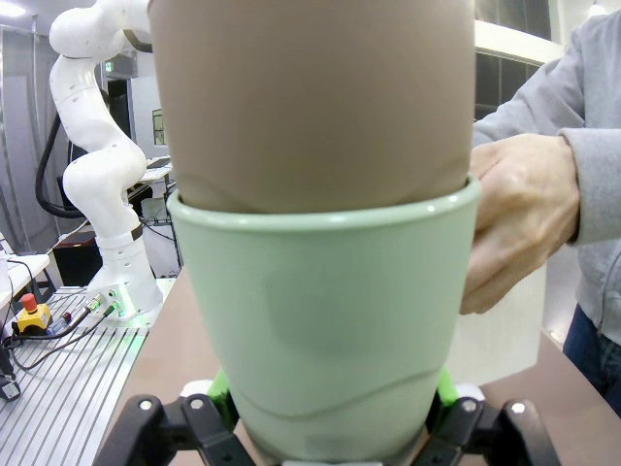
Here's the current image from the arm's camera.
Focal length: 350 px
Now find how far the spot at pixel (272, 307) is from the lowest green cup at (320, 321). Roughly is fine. 1 centimetre.
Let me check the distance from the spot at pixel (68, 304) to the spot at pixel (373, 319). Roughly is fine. 103 centimetres.
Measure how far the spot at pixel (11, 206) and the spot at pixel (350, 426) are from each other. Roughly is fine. 446 centimetres.
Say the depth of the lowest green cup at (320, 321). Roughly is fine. 7 centimetres.
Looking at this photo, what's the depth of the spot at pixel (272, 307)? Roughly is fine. 7 centimetres.
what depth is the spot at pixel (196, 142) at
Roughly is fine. 6 centimetres.
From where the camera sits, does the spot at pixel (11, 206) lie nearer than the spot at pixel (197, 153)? No.
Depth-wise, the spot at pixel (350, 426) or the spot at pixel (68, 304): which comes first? The spot at pixel (350, 426).
